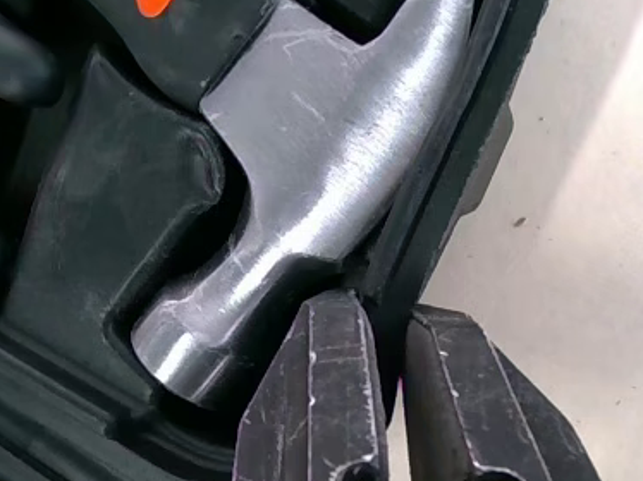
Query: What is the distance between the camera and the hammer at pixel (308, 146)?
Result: about 114 mm
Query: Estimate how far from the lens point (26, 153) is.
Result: about 142 mm
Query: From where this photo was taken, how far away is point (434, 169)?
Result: about 107 mm
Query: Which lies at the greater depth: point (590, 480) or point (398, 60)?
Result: point (398, 60)
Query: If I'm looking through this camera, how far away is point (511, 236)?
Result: about 112 mm
